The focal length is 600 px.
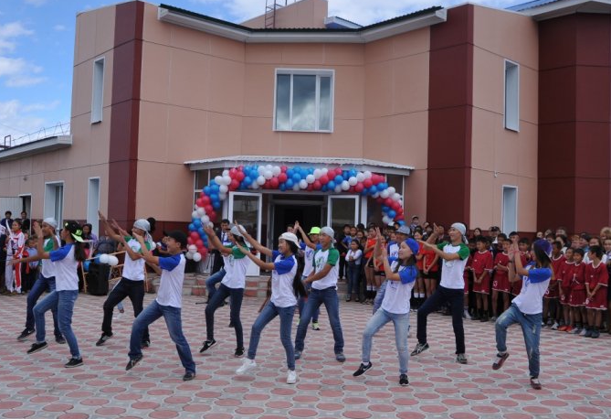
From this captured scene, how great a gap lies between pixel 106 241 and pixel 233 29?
24.9ft

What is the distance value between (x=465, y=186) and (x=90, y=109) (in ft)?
38.1

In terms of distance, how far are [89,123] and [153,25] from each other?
385 cm

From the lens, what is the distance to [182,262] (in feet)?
23.5

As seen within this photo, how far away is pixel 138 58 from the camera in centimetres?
1733

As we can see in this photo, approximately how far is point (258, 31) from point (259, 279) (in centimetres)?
797

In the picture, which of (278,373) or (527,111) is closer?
(278,373)

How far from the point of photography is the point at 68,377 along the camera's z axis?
23.1ft

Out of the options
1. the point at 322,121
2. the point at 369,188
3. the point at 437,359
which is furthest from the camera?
the point at 322,121

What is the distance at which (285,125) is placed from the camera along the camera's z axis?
19386 millimetres

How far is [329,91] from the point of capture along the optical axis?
19.4 m

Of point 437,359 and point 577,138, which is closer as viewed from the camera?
point 437,359

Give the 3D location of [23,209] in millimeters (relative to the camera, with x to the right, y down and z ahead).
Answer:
(-10602, -17, 22505)

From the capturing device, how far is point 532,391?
707 cm

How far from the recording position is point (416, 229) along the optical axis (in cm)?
1321

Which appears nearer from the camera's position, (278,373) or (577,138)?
(278,373)

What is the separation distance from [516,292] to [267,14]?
49.9ft

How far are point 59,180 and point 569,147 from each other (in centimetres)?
1634

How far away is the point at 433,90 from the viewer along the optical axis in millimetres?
17432

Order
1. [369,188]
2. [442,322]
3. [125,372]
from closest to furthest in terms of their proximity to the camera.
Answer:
[125,372]
[442,322]
[369,188]

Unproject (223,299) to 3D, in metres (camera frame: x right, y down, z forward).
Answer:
(-1.20, 1.31, 8.79)

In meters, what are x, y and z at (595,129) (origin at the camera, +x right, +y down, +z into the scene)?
(8.54, -2.35, 17.92)

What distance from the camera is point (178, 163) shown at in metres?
18.0
